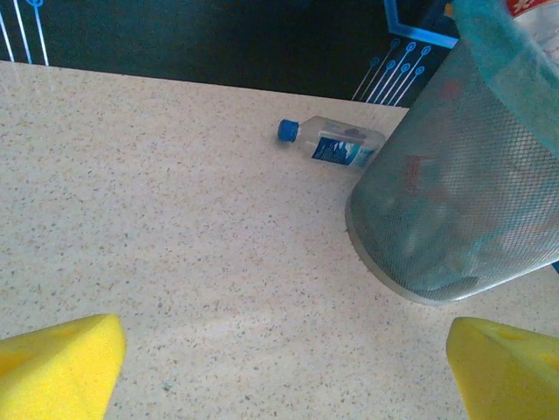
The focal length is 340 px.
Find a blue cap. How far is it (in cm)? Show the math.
Pixel: (288, 129)
Endpoints: (285, 141), (290, 121)
Size in the image = sqrt((290 - 285)^2 + (141 - 121)^2) = 21 px
Actual size: about 3.0 cm
Distance = focal length * actual size / size in the image = 340 * 3.0 / 21 = 48.6 cm
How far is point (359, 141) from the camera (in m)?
0.495
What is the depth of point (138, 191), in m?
0.389
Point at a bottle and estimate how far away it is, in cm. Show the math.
Pixel: (325, 139)
Endpoints: (324, 160), (335, 120)
Size in the image = sqrt((335 - 324)^2 + (160 - 120)^2) = 41 px
Actual size: about 6.0 cm
Distance = focal length * actual size / size in the image = 340 * 6.0 / 41 = 49.8 cm
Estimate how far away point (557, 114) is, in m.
0.220
